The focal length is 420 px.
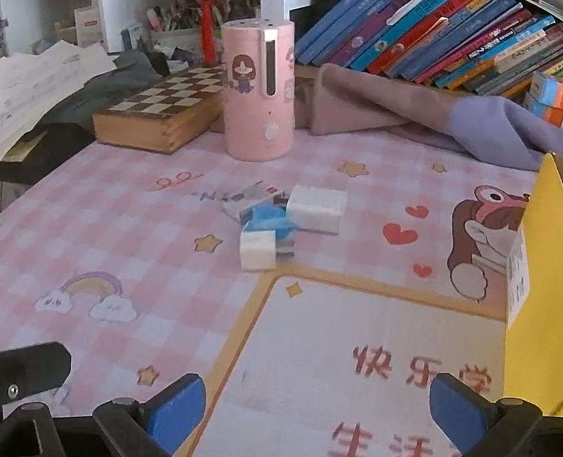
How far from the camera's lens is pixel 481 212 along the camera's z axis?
42.0 cm

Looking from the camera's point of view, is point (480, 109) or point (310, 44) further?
point (310, 44)

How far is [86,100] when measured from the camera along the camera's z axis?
0.584 m

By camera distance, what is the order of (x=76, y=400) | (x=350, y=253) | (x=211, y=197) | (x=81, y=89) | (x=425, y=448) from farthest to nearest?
(x=81, y=89) → (x=211, y=197) → (x=350, y=253) → (x=76, y=400) → (x=425, y=448)

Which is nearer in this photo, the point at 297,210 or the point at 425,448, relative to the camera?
the point at 425,448

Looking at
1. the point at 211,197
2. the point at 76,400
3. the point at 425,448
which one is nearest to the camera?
the point at 425,448

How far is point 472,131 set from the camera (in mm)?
502

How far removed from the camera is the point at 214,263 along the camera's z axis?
35.8cm

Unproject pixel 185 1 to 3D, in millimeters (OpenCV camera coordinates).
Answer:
(-214, -496, 796)

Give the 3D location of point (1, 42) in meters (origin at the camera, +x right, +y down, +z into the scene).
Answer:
(-0.796, -0.553, 0.899)

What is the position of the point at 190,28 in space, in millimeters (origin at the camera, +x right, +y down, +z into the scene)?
(-199, -430, 808)

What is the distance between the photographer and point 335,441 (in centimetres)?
22.6

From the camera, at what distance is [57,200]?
45.5 cm

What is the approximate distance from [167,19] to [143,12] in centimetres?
9.5

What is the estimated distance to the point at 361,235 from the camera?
0.385 meters

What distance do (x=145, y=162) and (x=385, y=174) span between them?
29.7cm

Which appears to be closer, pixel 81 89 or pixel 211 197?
pixel 211 197

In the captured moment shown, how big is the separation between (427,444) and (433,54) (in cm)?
60.0

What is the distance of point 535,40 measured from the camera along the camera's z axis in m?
0.528

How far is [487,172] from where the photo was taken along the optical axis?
49.3cm

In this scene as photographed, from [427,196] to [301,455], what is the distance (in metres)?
0.318

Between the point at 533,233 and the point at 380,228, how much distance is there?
150 millimetres

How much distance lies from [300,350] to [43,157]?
1.590ft
